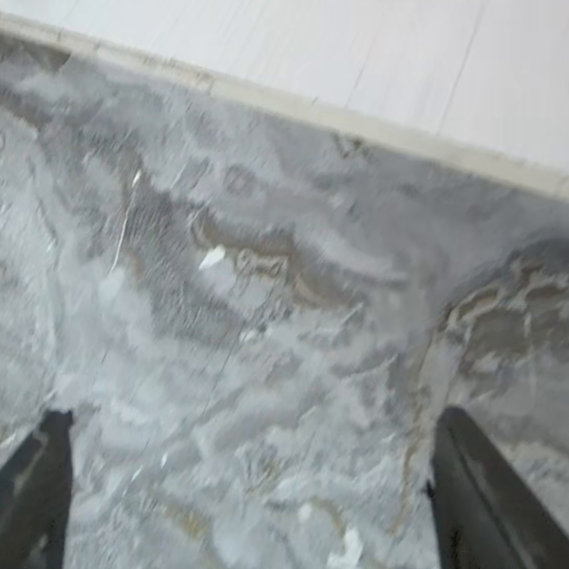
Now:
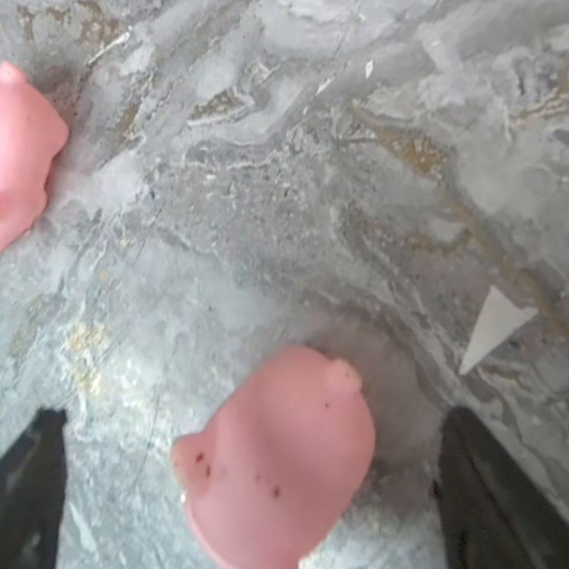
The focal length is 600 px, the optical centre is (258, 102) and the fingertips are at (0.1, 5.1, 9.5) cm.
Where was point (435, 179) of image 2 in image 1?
[200, 540]
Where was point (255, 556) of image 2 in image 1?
out of view
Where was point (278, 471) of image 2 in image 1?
out of view
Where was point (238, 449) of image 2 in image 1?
out of view
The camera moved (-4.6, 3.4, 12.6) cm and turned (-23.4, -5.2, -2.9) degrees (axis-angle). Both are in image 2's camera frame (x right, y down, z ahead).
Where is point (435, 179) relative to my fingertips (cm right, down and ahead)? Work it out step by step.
Match in image 1: (200, 540)
Lens distortion: small
Corrected for the turn = (200, 540) rotated by (23.4, 5.2, 2.9) degrees = (248, 235)
Parallax in x = 248 - 435 = -187 px
Pixels from centre = 248 - 258 = -10 px
Depth = (focal length · move right - pixels from centre · move ahead) / parallax = (600 · (-4.6) - (-10) · 12.6) / (-187) = (-2760 - (-126)) / (-187) = -2634 / (-187) = 14.1 cm
Right of the camera = (x - centre x) · depth / focal length = (435 - 258) · 14.1 / 600 = 4.2 cm
Down from the camera = (y - centre y) · depth / focal length = (179 - 102) · 14.1 / 600 = 1.8 cm
From the fingertips = (right, down, depth) - fingertips = (4.2, 1.8, 14.1) - (0.1, 5.1, 9.5) = (4.1, -3.3, 4.6) cm
Would the fingertips close on that exact spot? no
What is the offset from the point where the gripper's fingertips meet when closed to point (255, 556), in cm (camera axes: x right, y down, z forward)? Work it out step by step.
Match in image 1: out of view, so can't triangulate
Depth by eye ≈ 11.6 cm
Right of the camera ≈ -0.1 cm
Down from the camera ≈ 8.2 cm
From the fingertips = (right, down, depth) - fingertips = (-0.1, 8.2, 11.6) - (0.1, 5.1, 9.5) = (-0.2, 3.1, 2.1) cm
Would the fingertips close on that exact spot? no
